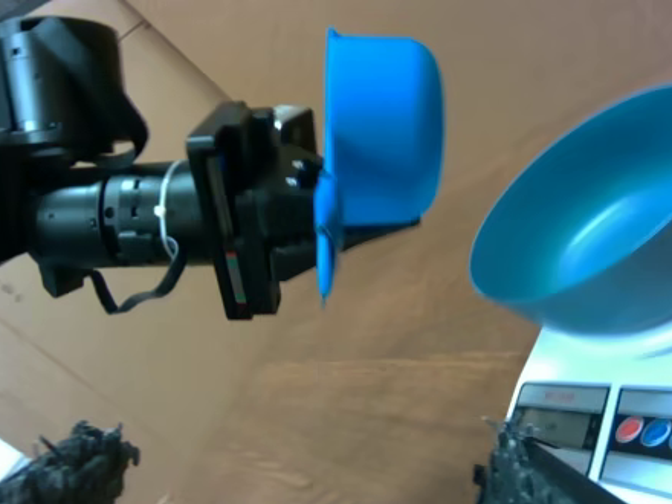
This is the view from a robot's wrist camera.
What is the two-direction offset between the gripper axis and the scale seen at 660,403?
In the end effector's frame, pointing the fingers straight at the scale seen at 660,403 calls for a shift of 18.7 cm to the right and 10.1 cm down.

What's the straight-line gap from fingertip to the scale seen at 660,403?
The scale seen at 660,403 lies roughly 25.3 cm from the fingertips.

